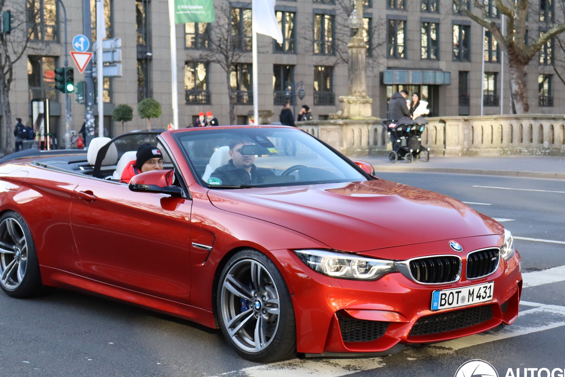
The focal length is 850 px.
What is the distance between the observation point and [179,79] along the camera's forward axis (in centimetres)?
5657

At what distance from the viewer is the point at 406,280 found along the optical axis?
4.51m

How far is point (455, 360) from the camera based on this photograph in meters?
4.87

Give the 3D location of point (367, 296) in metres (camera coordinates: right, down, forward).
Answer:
(0.44, 0.56, 4.47)

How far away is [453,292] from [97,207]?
8.76ft

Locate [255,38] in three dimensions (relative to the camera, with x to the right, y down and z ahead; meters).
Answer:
(-0.86, -4.82, 27.35)

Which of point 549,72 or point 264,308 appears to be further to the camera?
point 549,72

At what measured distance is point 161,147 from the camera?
6.00m

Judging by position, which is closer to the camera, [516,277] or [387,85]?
[516,277]

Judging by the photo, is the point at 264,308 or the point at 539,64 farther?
the point at 539,64

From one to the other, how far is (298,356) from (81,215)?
82.5 inches

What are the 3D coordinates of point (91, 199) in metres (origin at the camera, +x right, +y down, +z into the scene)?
(-1.37, 0.08, 6.10)

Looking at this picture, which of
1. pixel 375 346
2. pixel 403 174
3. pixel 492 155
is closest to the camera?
pixel 375 346

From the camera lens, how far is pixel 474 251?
4753 millimetres

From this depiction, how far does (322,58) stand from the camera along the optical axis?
61.9 m

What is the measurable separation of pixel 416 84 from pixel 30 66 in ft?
96.4

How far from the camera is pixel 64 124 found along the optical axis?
52247 mm

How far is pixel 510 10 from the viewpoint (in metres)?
31.1

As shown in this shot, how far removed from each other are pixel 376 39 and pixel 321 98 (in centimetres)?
639

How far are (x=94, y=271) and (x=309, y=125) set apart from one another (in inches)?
1072

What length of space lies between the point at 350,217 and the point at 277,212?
418mm

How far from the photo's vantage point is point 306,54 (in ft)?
201

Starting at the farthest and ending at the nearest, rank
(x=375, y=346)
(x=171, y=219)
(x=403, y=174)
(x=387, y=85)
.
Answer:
(x=387, y=85)
(x=403, y=174)
(x=171, y=219)
(x=375, y=346)
